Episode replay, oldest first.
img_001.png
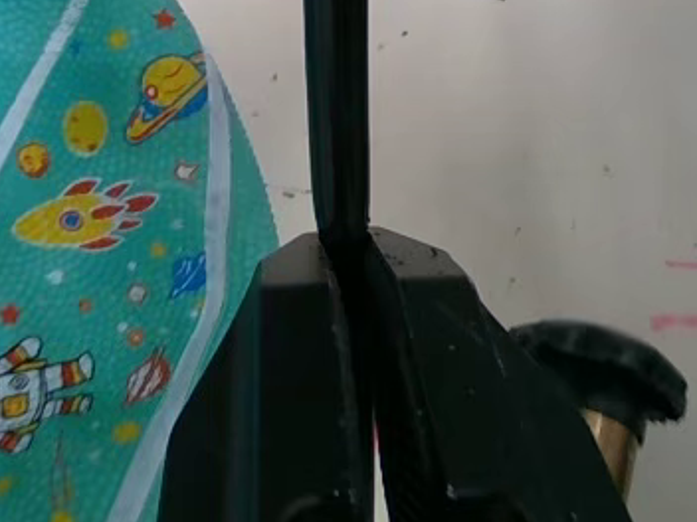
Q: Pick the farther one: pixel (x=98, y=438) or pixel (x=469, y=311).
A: Pixel (x=98, y=438).
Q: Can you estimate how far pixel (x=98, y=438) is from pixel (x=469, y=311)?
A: 11.4 centimeters.
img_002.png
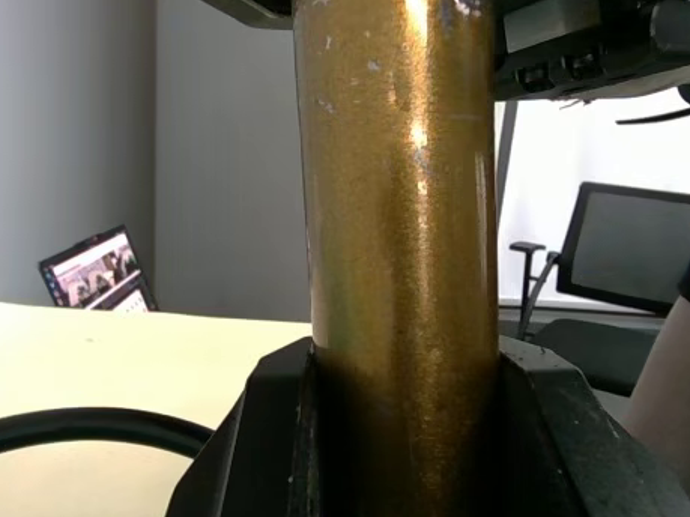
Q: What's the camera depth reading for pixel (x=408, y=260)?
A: 7.6 centimeters.
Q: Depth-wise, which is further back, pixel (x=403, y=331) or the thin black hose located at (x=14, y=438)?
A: The thin black hose located at (x=14, y=438).
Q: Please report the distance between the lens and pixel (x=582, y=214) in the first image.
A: 26.5 centimeters.
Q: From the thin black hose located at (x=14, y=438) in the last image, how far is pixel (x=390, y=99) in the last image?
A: 11.3 centimeters.
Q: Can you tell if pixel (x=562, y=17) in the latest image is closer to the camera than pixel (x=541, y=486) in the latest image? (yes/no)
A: No.
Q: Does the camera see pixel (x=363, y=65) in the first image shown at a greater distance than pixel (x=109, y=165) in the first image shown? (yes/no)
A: No.
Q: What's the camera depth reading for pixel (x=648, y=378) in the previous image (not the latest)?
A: 18.7 centimeters.
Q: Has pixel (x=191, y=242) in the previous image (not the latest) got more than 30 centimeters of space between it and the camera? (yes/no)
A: No.
